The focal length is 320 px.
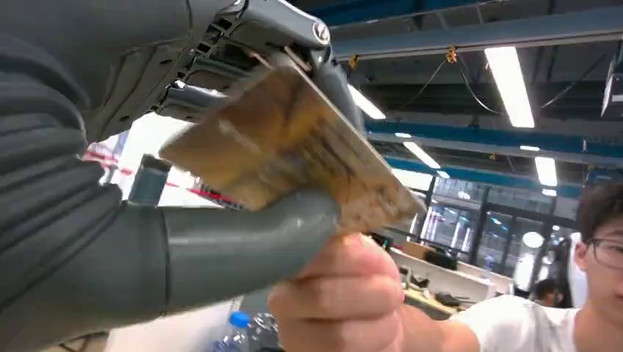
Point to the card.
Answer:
(294,146)

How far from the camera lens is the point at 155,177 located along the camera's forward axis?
785mm
